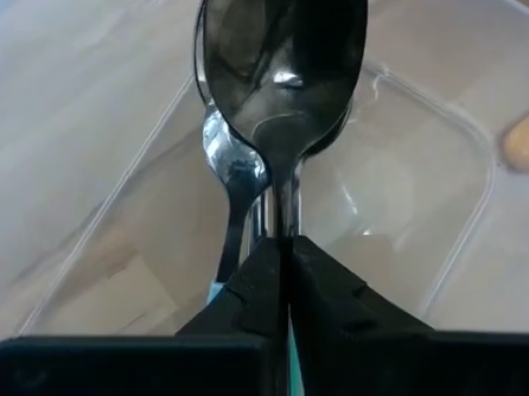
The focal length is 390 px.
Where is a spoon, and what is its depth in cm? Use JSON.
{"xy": [286, 16], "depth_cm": 9.6}
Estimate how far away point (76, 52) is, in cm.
14.4
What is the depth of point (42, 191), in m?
0.14
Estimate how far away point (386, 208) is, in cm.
14.3
